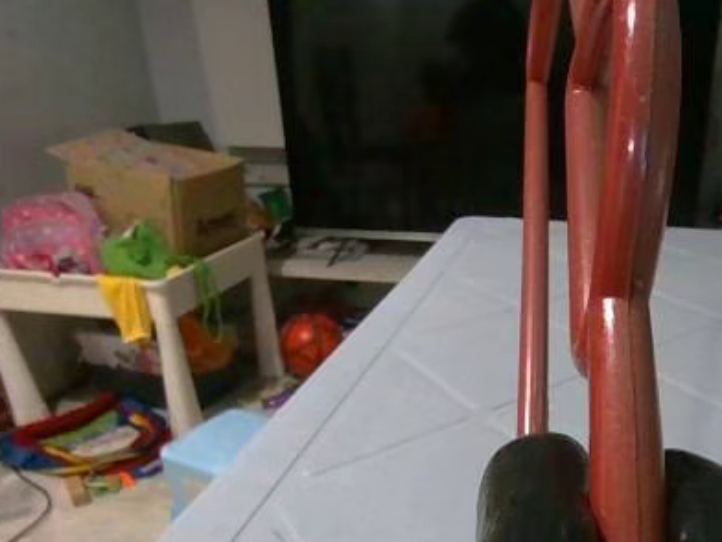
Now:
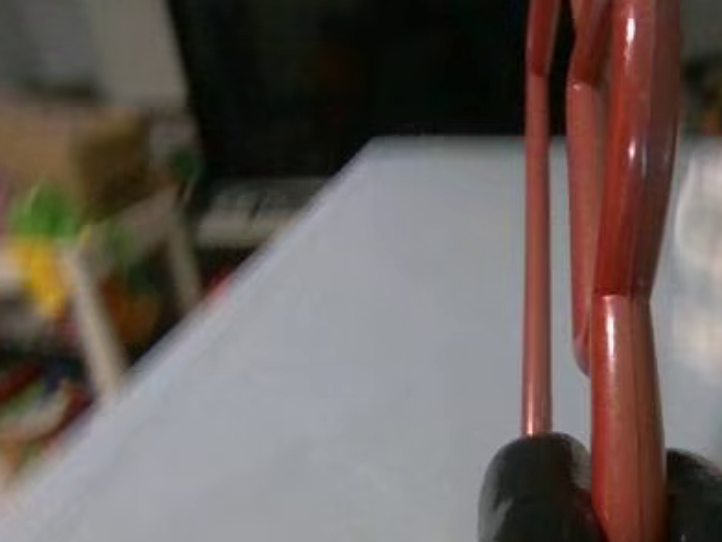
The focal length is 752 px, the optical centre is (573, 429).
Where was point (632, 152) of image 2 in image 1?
moved
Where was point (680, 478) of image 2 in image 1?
on the gripper
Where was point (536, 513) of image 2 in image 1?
on the gripper
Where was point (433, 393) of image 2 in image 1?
out of view
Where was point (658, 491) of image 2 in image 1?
on the gripper
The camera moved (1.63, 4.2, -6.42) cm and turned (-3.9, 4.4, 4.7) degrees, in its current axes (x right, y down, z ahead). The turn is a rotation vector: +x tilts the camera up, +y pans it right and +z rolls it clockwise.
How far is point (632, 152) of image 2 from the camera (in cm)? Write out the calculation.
Same point in image 1: it moved, so can't triangulate
Depth by eye ≈ 8.2 cm
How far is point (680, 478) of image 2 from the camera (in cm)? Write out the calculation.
Same point in image 1: it moves with the camera, so can't triangulate
Depth by eye ≈ 7.8 cm
